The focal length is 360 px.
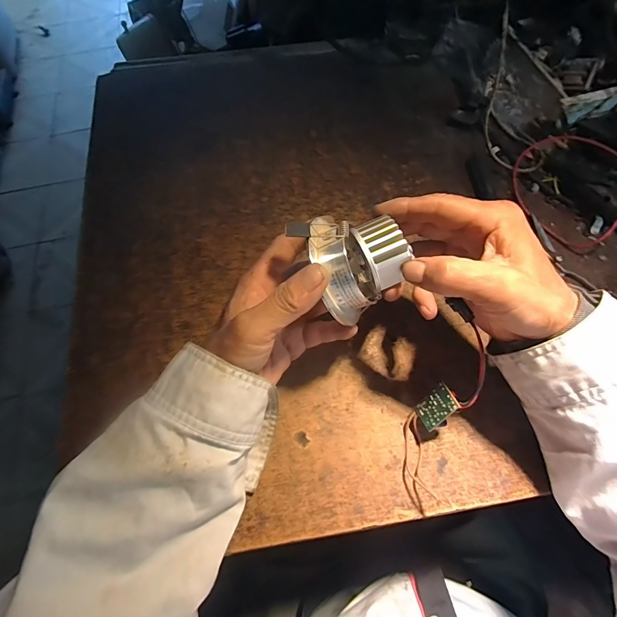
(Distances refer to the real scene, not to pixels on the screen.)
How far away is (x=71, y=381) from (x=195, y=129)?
12.95 inches

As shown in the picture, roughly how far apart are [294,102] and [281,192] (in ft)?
0.51

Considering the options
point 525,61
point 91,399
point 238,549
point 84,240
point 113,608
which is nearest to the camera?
point 113,608

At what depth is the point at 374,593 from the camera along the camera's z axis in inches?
16.89

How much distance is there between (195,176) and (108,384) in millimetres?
248

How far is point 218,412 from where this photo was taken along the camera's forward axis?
9.10 inches

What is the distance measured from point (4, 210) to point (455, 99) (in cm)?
166.1

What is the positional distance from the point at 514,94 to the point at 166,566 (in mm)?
623

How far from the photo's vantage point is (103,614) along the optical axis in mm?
199

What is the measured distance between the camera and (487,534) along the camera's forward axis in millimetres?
496

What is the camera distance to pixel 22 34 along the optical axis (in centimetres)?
193.7

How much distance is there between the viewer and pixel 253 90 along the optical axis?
1.598ft

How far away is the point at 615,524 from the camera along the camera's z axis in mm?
264

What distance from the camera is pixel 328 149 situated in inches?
17.66

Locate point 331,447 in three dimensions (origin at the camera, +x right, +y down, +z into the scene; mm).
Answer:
(20, 121, 310)

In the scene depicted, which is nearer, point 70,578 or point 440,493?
point 70,578

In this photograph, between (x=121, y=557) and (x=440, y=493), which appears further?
(x=440, y=493)

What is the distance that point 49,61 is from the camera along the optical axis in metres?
1.89

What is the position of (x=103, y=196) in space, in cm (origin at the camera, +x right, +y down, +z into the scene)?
(-23.2, -12.6, 40.2)

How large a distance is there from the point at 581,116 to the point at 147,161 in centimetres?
54.1

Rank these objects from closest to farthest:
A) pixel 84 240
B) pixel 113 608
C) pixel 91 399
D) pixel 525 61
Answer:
pixel 113 608, pixel 91 399, pixel 84 240, pixel 525 61

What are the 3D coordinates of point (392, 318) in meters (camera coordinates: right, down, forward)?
(0.084, 0.010, 0.356)

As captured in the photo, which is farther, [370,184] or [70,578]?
[370,184]
